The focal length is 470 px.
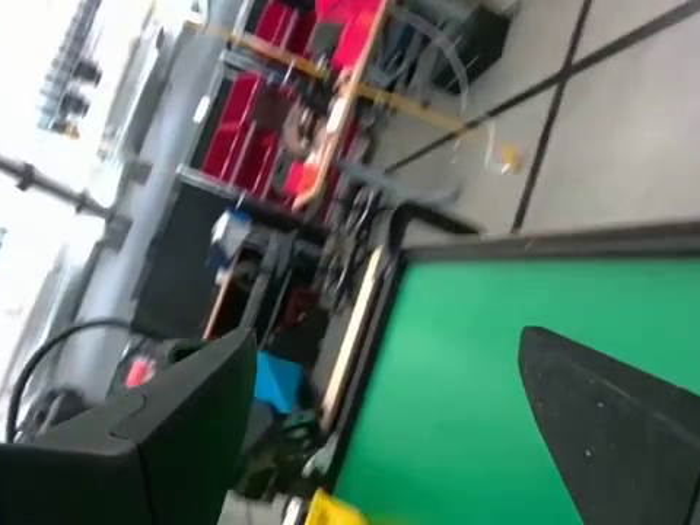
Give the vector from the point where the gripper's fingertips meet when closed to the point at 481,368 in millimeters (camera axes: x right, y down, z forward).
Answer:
(117, 81, 340)

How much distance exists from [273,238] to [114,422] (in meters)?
3.718

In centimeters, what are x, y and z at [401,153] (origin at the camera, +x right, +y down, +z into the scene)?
(40.0, -84.5, 368.1)

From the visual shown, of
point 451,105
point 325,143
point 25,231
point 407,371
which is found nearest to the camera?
point 407,371

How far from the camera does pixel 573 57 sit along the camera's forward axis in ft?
6.471

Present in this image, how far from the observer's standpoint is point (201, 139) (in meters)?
4.016

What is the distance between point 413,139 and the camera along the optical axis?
353.5 cm

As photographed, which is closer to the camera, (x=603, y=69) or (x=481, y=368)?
(x=481, y=368)

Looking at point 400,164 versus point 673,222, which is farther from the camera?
point 400,164

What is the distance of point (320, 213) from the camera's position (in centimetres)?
388.9

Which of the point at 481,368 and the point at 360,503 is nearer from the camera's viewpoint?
the point at 481,368

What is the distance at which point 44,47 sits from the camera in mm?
3551

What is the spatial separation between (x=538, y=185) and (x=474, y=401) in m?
1.649

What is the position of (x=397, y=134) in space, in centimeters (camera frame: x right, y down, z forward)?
(39.6, -107.5, 398.6)

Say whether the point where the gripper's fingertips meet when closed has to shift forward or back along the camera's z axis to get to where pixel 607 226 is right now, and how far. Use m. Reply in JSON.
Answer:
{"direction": "forward", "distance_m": 0.228}

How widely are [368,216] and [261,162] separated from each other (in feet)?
3.417

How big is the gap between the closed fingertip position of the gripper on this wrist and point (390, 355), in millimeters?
556

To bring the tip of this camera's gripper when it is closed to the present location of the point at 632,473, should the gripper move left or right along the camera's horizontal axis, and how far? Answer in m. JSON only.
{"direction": "right", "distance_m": 0.034}

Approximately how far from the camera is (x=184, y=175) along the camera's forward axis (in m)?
3.976

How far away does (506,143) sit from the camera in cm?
224.8

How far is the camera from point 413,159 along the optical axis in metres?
3.395

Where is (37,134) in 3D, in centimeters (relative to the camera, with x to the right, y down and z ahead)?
(-250.4, -102.2, 369.4)

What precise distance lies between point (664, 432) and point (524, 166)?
2.137 metres

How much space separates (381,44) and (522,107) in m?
1.469

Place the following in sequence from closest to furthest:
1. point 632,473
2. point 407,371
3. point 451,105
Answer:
point 632,473 → point 407,371 → point 451,105

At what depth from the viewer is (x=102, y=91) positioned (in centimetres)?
391.7

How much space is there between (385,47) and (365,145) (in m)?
1.456
